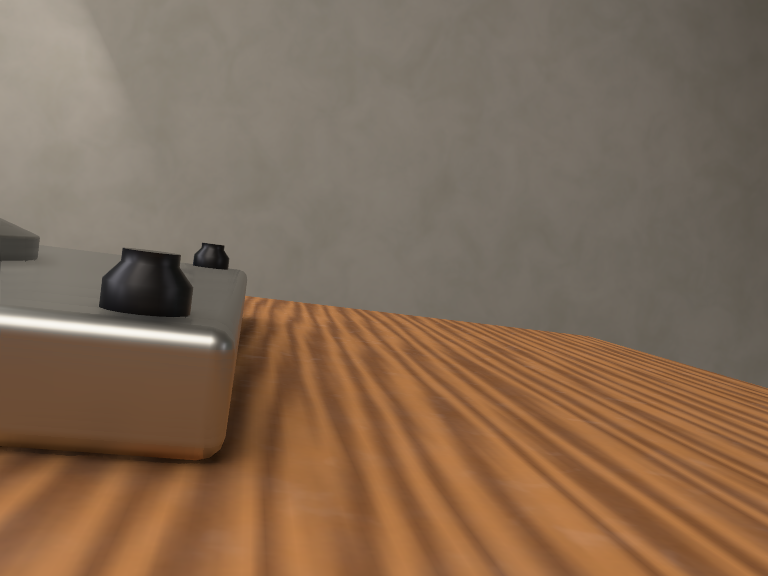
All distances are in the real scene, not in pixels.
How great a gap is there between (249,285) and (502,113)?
206.3 cm

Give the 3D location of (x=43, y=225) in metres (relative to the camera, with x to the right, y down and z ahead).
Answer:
(-2.089, -0.383, 4.326)

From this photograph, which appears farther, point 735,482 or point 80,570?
point 735,482

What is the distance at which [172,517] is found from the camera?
330mm

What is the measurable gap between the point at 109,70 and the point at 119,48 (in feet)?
0.488

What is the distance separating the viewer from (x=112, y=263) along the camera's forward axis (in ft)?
2.942

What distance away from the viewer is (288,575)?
0.945ft

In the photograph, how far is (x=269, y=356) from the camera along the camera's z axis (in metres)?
0.830

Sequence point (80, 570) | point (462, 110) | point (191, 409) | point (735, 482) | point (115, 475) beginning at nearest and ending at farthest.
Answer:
point (80, 570)
point (115, 475)
point (191, 409)
point (735, 482)
point (462, 110)

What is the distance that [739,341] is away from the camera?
206.96 inches

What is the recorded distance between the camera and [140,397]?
0.396 m

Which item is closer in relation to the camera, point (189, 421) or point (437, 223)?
point (189, 421)

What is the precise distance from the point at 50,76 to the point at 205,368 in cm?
452.4

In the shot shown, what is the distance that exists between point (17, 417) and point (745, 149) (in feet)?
18.574

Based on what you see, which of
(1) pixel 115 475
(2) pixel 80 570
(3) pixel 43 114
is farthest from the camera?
(3) pixel 43 114

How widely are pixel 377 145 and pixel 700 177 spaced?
93.76 inches

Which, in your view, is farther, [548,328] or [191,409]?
[548,328]

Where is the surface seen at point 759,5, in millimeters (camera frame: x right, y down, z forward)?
(2716, -2043, 5100)

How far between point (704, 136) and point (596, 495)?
5269 mm

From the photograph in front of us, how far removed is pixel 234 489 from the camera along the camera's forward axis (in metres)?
0.378

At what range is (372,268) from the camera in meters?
4.716

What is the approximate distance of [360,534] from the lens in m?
0.340

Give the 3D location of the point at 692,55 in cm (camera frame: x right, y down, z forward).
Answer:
(220.1, -165.9, 503.2)
